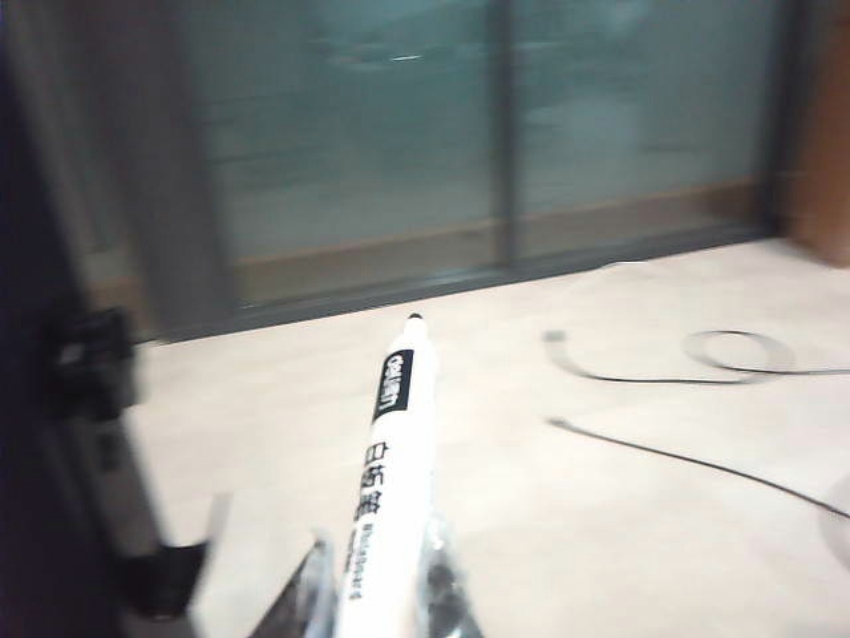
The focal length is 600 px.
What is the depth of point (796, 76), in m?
2.33
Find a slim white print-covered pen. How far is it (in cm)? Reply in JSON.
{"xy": [376, 608], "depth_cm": 8.9}
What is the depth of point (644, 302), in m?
2.22
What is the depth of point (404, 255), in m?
2.25
